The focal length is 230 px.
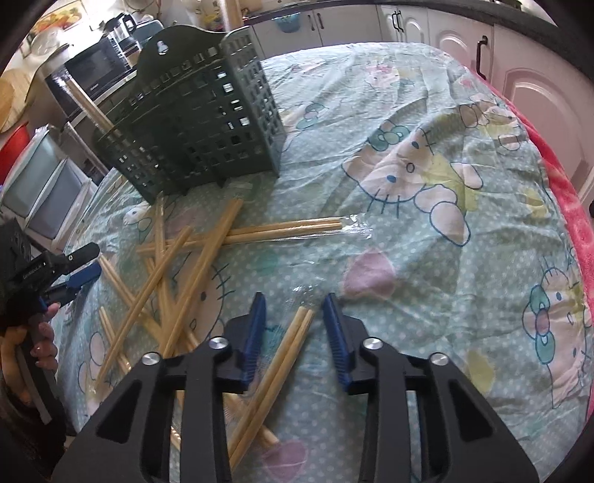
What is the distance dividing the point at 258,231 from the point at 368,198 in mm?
78

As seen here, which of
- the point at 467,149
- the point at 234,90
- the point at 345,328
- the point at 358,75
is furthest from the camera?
the point at 358,75

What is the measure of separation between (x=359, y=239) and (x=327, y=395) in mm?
89

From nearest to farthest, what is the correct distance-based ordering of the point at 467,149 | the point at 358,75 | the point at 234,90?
1. the point at 234,90
2. the point at 467,149
3. the point at 358,75

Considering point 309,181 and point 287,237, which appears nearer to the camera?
point 287,237

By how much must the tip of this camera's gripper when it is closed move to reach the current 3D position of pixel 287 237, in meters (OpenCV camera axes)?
(-0.006, -0.040, 0.019)

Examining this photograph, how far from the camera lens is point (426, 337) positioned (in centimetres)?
9.3

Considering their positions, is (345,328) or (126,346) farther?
(126,346)

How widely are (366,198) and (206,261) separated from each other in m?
0.116

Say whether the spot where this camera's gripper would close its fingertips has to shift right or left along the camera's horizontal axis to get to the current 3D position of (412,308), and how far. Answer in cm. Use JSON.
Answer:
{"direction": "right", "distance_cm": 5.9}

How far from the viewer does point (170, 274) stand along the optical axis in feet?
0.533

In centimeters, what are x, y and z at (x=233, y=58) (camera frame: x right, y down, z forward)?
(-4.0, -11.9, 10.6)

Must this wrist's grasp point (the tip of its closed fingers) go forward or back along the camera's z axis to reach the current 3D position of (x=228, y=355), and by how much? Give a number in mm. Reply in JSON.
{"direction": "back", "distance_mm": 54}

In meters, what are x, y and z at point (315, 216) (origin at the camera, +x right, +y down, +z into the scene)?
(0.014, -0.019, 0.151)

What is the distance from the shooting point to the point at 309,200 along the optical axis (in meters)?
0.160

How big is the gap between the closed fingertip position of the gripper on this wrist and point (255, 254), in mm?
44

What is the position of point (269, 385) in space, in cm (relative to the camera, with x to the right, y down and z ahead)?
(-1.3, 7.1, 9.8)

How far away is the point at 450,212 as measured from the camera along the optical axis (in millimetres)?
122

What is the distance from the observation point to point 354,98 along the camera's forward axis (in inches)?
8.64

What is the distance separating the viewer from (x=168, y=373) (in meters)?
0.064

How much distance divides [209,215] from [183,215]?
0.116 ft

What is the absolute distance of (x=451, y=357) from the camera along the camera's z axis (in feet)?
0.272

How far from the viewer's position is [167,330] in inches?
4.85

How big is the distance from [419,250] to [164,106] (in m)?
0.198

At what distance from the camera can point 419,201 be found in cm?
13.3

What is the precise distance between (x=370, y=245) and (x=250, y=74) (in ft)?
0.490
